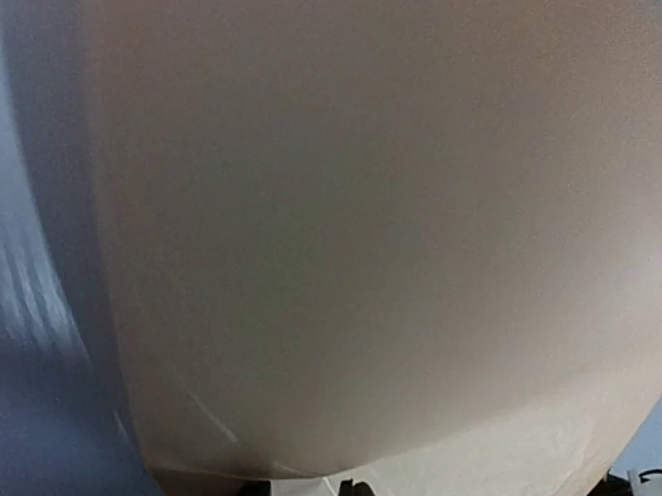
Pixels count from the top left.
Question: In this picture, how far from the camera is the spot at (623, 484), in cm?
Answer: 17.7 centimetres

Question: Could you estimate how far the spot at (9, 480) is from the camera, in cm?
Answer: 5.7 centimetres

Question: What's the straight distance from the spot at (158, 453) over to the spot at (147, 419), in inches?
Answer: 0.3 inches

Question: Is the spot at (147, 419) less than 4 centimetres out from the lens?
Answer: no

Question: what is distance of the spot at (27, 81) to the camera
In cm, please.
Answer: 5.4 centimetres

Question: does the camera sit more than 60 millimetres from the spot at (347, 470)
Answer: yes

